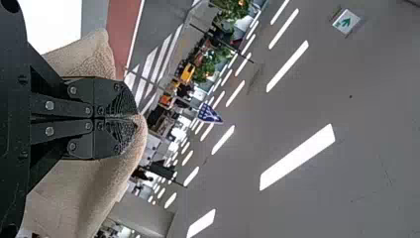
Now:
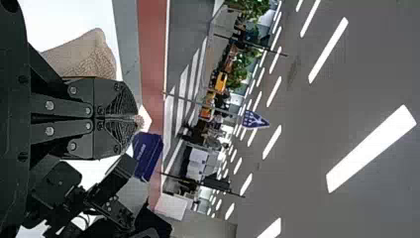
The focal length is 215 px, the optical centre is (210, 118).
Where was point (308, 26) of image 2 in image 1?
[277, 40]
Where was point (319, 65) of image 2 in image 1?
[277, 78]
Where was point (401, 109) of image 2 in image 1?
[327, 127]
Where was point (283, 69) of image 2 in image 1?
[248, 75]
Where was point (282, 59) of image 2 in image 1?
[249, 65]
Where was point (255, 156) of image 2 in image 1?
[205, 150]
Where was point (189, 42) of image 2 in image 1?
[163, 24]
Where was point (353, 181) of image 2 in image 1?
[280, 183]
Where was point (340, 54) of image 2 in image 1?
[296, 71]
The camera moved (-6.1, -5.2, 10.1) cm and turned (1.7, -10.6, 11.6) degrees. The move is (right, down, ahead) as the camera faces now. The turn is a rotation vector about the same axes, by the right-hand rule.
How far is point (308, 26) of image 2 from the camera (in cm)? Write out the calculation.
Match in image 1: (277, 40)
Lens distortion: small
Corrected for the turn = (277, 40) rotated by (-1.7, 10.6, -11.6) degrees = (304, 25)
Parallax in x = 304 - 308 = -4 px, too small to triangulate
Depth by eye ≈ 572.5 cm
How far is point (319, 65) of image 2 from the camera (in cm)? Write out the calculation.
Match in image 1: (277, 78)
Lens distortion: small
Corrected for the turn = (277, 78) rotated by (-1.7, 10.6, -11.6) degrees = (313, 64)
Parallax in x = 313 - 319 = -6 px, too small to triangulate
Depth by eye ≈ 407.4 cm
